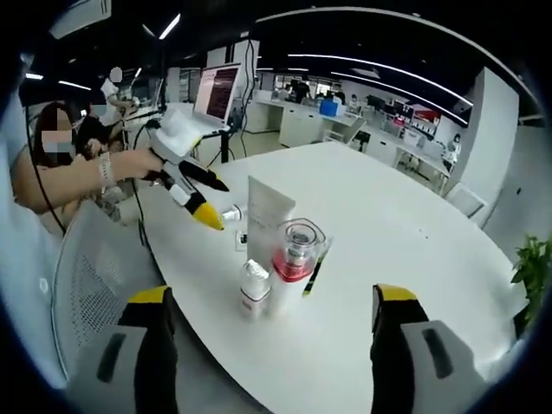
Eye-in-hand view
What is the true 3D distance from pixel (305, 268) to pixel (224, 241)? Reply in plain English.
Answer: Looks like 22.3 centimeters.
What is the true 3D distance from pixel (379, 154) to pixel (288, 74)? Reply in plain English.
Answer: Looks like 392.1 centimeters.
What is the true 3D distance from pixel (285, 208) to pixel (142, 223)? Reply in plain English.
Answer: Looks like 37.4 centimeters.
